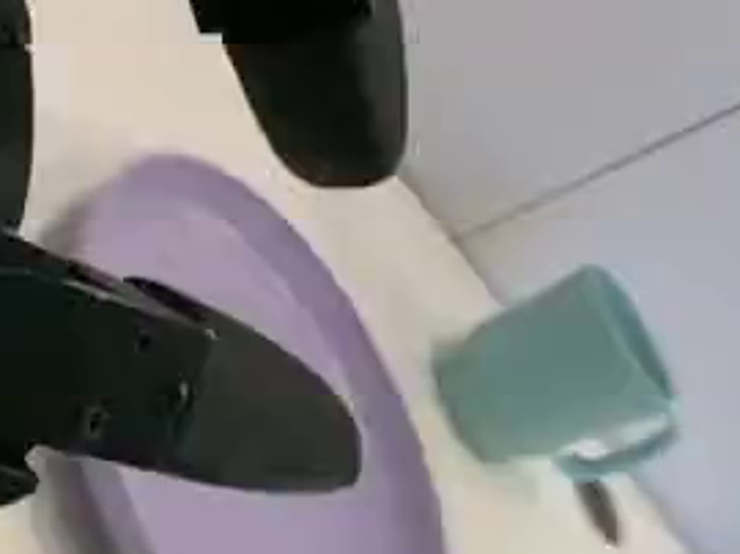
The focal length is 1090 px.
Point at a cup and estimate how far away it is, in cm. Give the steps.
Pixel: (563, 377)
Opposite edges: (466, 444), (654, 342)
Size in the image = sqrt((654 - 466)**2 + (444 - 342)**2) = 214 px
Real size ~ 11.1 cm
Depth = focal length * real size / size in the image = 1090 * 11.1 / 214 = 56.5 cm
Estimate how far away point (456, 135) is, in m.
0.649
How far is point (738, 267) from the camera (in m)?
0.646
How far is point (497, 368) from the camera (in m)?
0.537
